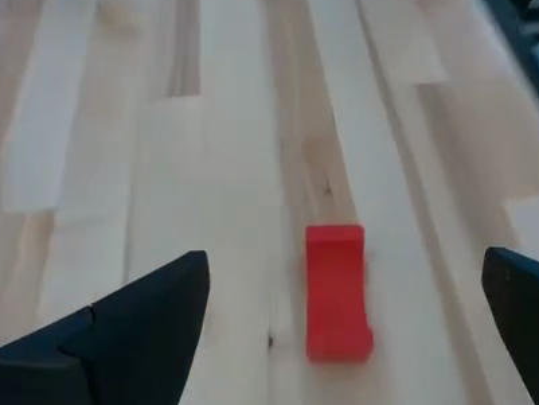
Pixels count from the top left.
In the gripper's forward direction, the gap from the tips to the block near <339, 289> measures 91 mm.
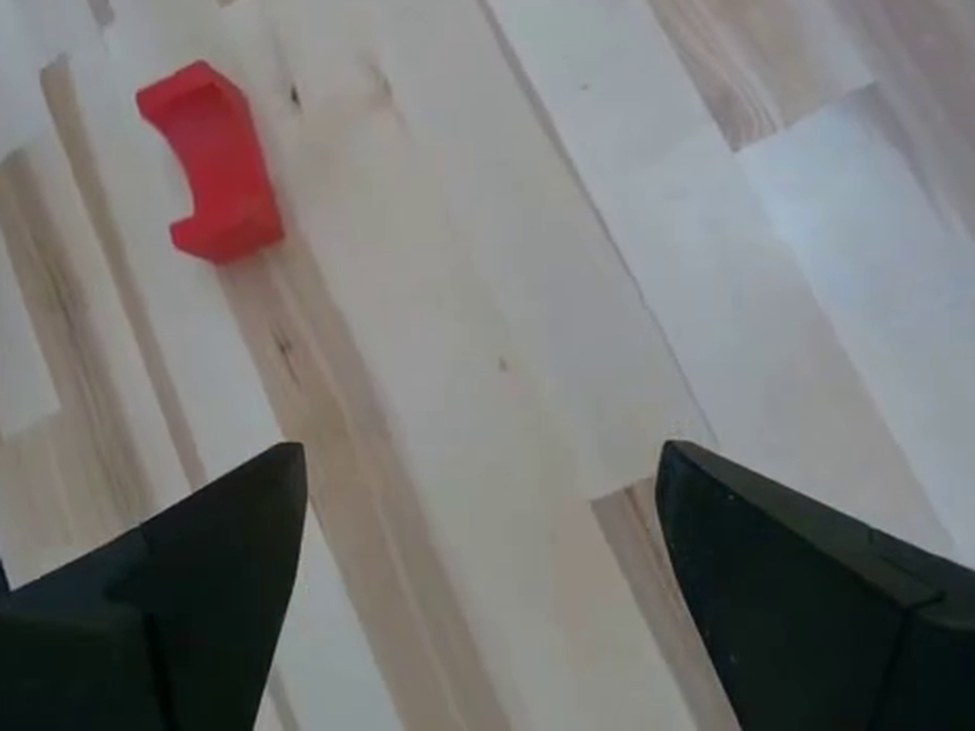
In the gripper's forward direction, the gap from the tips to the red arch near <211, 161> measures 160 mm.
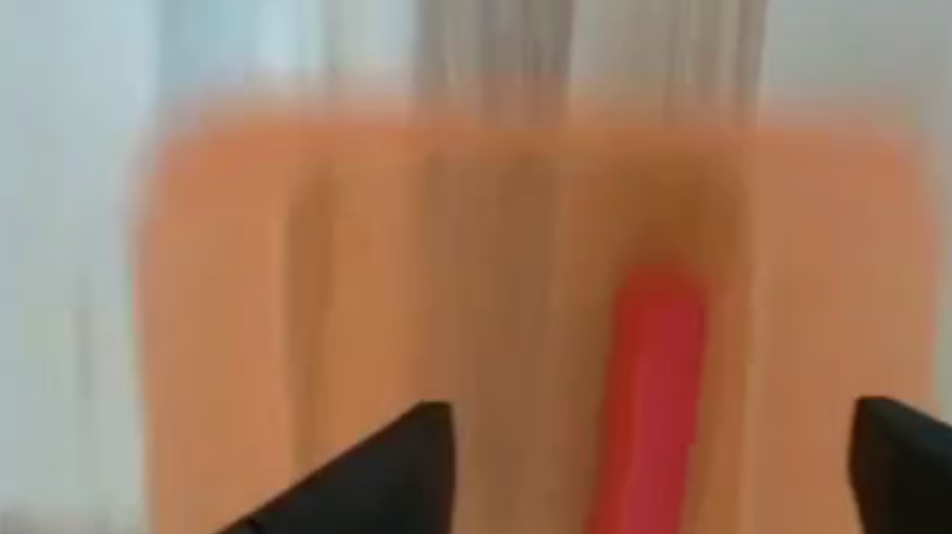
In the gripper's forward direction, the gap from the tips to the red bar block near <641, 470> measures 82 mm.
